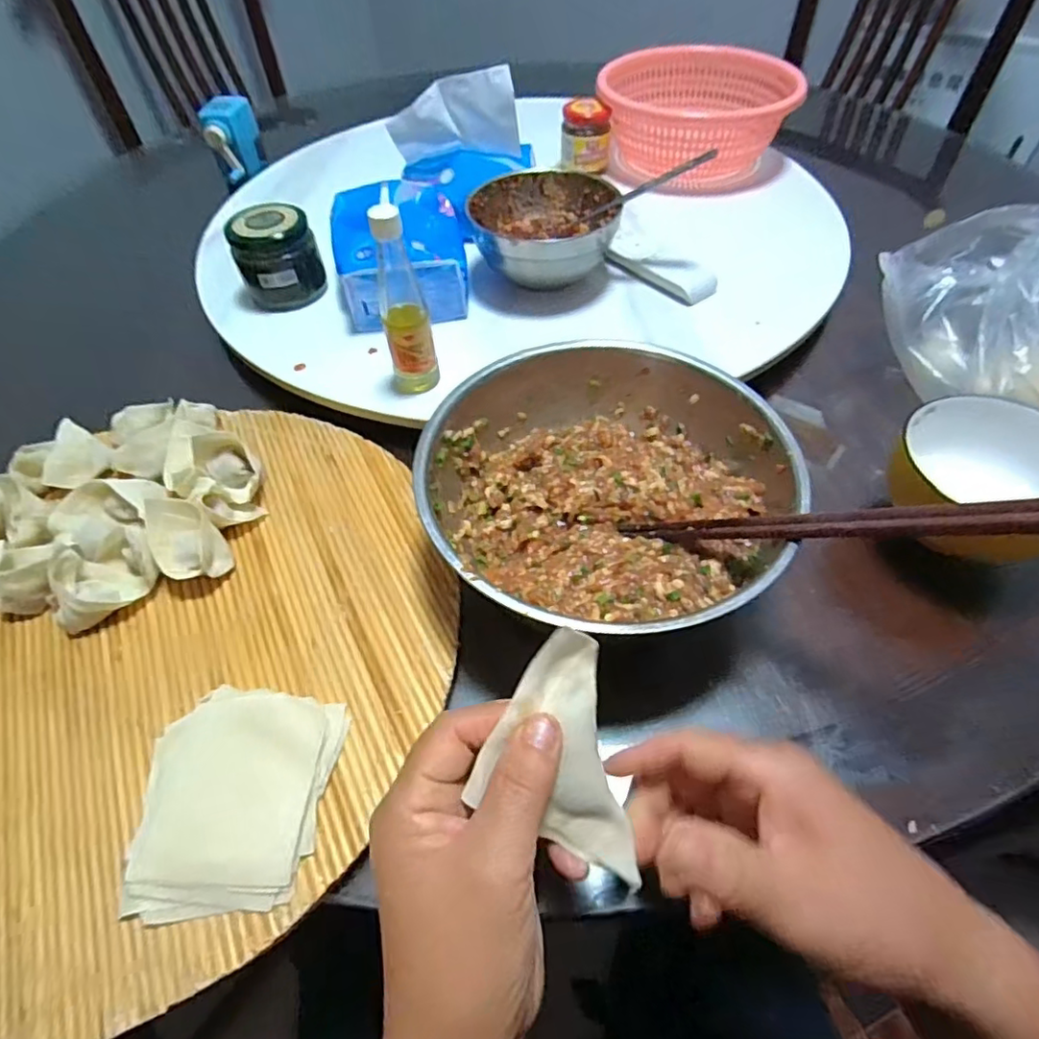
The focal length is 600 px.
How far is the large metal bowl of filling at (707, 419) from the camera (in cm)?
38.0
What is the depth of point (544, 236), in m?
0.526
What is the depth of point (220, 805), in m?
0.297
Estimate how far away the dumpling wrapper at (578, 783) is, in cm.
23.4
